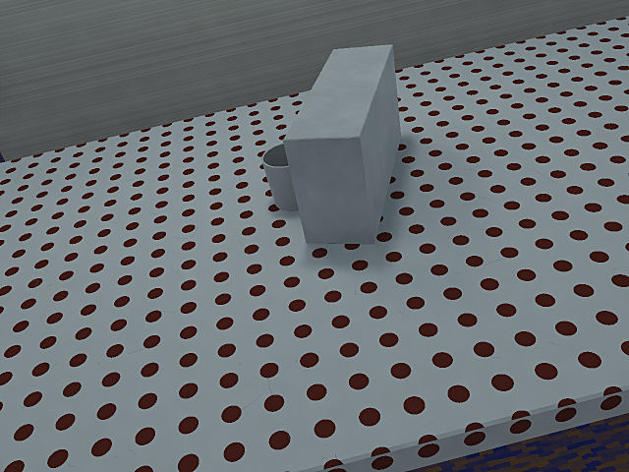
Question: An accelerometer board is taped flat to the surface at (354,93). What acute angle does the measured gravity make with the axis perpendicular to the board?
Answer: 0°

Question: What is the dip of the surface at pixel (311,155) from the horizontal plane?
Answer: 90°

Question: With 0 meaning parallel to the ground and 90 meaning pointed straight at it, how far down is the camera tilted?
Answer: 36°

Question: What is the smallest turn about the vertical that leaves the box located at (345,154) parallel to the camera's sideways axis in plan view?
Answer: 76°

